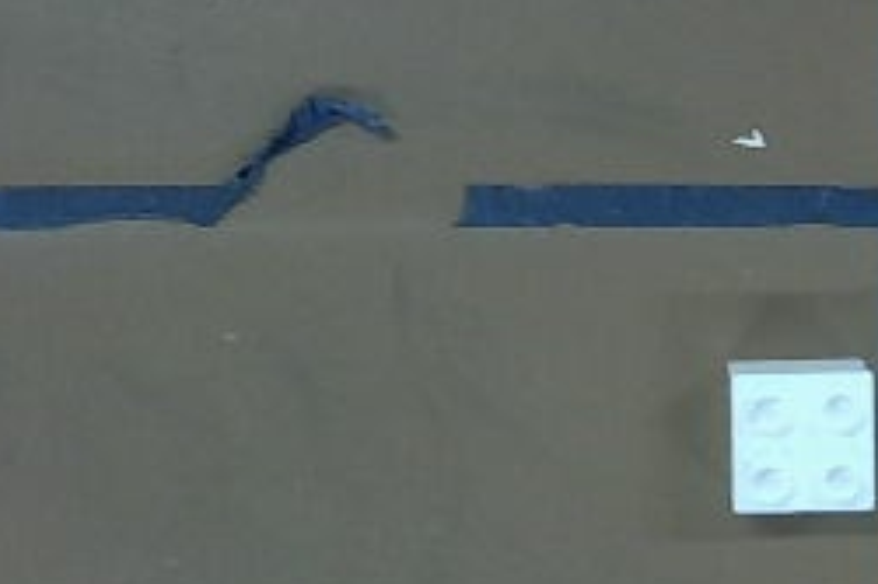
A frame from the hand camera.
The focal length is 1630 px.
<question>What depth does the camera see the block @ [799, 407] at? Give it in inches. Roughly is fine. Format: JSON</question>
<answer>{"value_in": 14}</answer>
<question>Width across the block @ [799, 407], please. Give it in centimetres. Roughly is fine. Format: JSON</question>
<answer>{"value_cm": 3}</answer>
